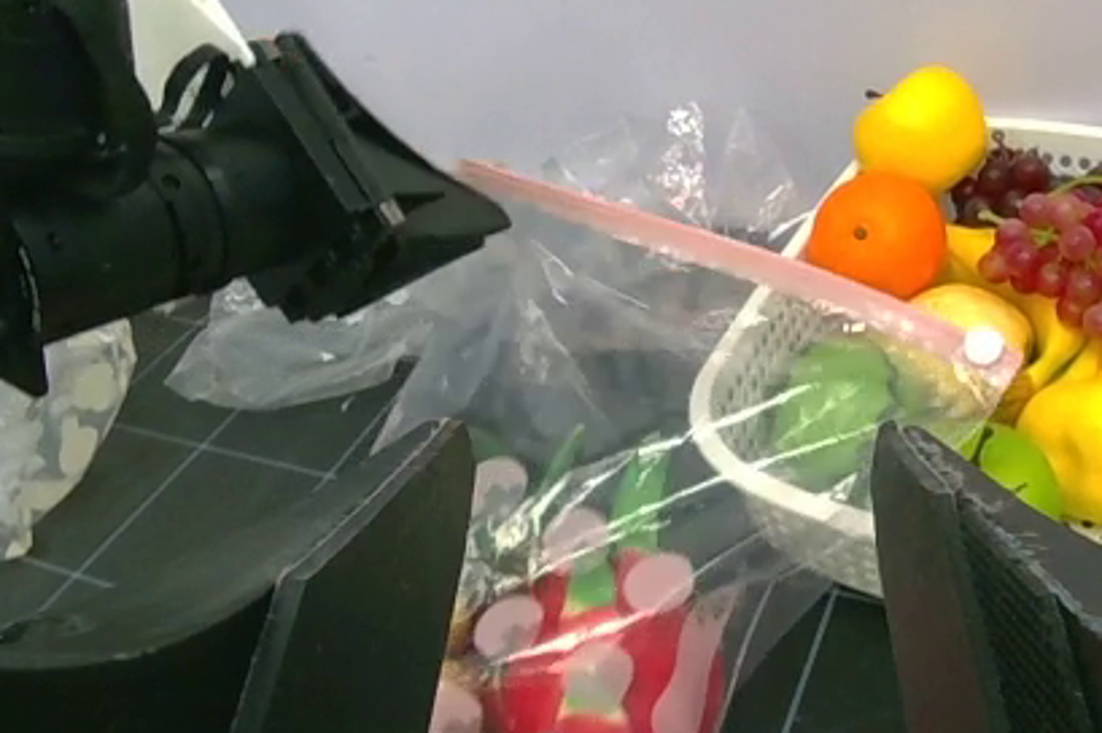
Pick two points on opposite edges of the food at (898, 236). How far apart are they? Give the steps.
True size ≈ 7.4 cm
Opposite edges: (819, 205), (945, 254)
Apparent size = √((945 - 819)² + (254 - 205)²) = 135 px
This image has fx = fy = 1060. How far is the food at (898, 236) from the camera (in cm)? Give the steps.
Distance from the camera = focal length · true size / apparent size = 1060 · 7.4 / 135 = 58.1 cm
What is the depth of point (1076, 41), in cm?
63.7
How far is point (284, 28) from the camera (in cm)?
87.2
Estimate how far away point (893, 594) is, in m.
0.135
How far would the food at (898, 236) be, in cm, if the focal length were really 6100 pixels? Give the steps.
Distance from the camera = focal length · true size / apparent size = 6100 · 7.4 / 135 = 334.4 cm
